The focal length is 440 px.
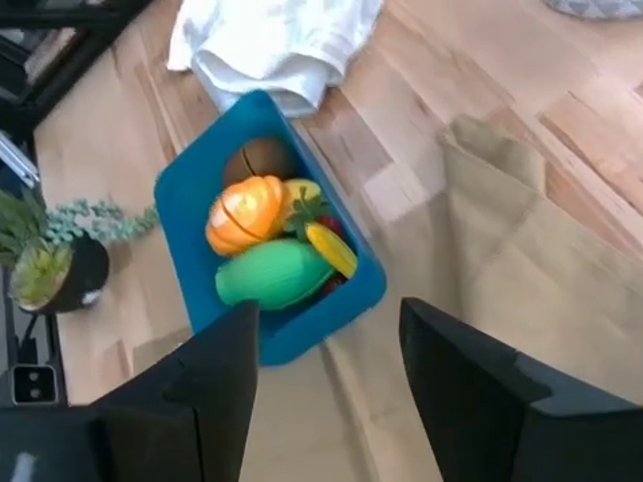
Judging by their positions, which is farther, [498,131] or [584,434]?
[498,131]

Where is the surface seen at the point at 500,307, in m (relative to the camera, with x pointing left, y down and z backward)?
(-0.101, 0.038, -0.254)

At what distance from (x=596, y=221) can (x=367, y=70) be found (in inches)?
8.26

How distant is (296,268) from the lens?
0.295 meters

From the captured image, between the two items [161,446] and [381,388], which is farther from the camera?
[381,388]

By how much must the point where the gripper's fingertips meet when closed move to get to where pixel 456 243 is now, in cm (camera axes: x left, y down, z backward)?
(-8.1, -1.7, -17.0)

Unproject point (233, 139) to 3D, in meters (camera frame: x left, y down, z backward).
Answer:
(0.074, -0.084, -0.359)

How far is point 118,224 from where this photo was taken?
0.438m

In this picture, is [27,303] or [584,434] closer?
[584,434]

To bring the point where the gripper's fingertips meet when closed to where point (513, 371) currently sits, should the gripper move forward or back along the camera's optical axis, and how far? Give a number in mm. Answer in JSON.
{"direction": "back", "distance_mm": 40}

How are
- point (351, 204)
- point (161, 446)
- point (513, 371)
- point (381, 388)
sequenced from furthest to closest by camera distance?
point (351, 204) → point (381, 388) → point (513, 371) → point (161, 446)

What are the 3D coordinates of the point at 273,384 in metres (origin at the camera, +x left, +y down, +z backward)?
(0.036, 0.106, -0.319)

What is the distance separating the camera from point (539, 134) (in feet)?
0.946

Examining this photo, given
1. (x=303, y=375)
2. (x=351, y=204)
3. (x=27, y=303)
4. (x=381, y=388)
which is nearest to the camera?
(x=381, y=388)

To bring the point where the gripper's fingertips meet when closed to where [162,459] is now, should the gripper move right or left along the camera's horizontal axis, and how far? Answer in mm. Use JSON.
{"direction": "left", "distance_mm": 21}

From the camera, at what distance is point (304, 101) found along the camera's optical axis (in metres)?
0.371

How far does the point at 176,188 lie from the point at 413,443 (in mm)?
264

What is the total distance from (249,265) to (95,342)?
0.792 feet

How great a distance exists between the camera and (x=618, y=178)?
261 millimetres

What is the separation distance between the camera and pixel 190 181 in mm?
366

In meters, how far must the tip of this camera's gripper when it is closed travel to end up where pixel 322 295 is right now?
0.205

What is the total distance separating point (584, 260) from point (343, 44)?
0.796 ft

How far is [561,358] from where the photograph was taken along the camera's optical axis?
0.803 feet

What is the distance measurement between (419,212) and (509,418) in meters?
0.255

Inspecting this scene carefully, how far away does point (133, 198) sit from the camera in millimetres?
473

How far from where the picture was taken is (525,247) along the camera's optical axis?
257 mm

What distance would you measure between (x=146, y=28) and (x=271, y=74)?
0.297 metres
